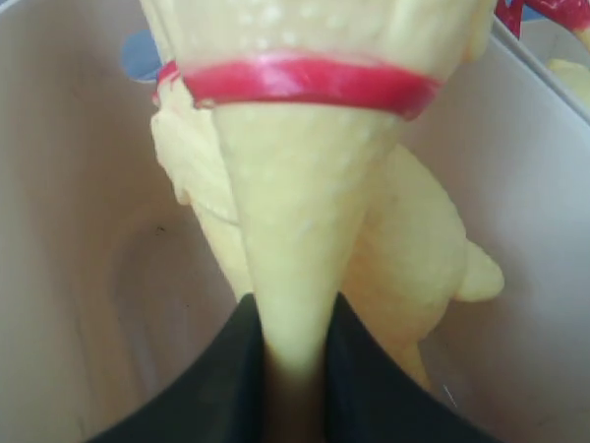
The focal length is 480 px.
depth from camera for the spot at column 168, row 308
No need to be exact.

26 centimeters

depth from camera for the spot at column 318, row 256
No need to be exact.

9 centimeters

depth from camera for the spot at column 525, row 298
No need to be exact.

19 centimeters

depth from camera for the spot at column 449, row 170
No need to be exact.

21 centimeters

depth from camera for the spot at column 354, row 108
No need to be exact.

8 centimeters

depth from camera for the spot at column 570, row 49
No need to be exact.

26 centimeters

